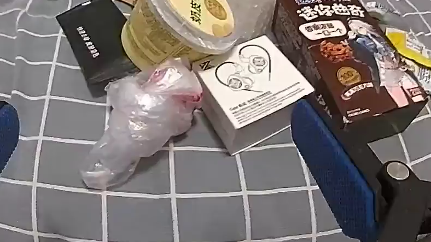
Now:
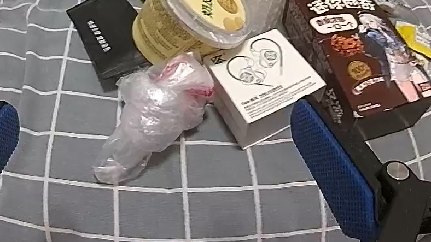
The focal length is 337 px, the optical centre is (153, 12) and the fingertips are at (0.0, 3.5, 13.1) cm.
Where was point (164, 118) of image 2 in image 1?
[151, 123]
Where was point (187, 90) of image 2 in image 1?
[175, 96]
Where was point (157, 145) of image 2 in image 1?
[145, 150]
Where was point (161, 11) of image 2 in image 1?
[149, 17]
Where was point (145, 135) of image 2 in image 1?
[133, 140]
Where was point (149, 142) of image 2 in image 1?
[137, 147]
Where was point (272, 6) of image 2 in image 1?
[261, 12]
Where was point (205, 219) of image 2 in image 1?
[193, 224]
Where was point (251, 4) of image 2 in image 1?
[240, 10]
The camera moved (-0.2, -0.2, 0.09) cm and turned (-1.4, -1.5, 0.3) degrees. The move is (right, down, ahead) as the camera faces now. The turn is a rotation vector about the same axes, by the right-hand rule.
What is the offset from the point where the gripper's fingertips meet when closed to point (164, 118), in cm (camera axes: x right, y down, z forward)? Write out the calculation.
In image 1: (151, 123)
Lens distortion: small
Without the rotation = (151, 123) rotated by (1.4, 1.5, -0.3) degrees = (160, 114)
Shift in x = 160 - 164 = -4 px, too small to triangulate
Depth ≈ 20.9 cm
Right of the camera ≈ 0.7 cm
Down from the camera ≈ 6.8 cm
Offset = (right, down, depth) - fingertips = (0.7, 6.8, 20.9) - (0.0, 3.5, 13.1) = (0.7, 3.3, 7.8) cm
Between the fingers? no
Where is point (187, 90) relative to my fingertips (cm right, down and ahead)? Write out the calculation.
In image 1: (175, 96)
Lens distortion: small
Without the rotation = (175, 96) rotated by (1.4, 1.5, -0.3) degrees = (184, 87)
Shift in x = 184 - 187 = -3 px, too small to triangulate
Depth ≈ 22.0 cm
Right of the camera = (x - centre x) × depth / focal length = (187 - 153) × 22.0 / 337 = 2.2 cm
Down from the camera = (y - centre y) × depth / focal length = (90 - 12) × 22.0 / 337 = 5.1 cm
Offset = (right, down, depth) - fingertips = (2.2, 5.1, 22.0) - (0.0, 3.5, 13.1) = (2.2, 1.6, 8.9) cm
Between the fingers? no
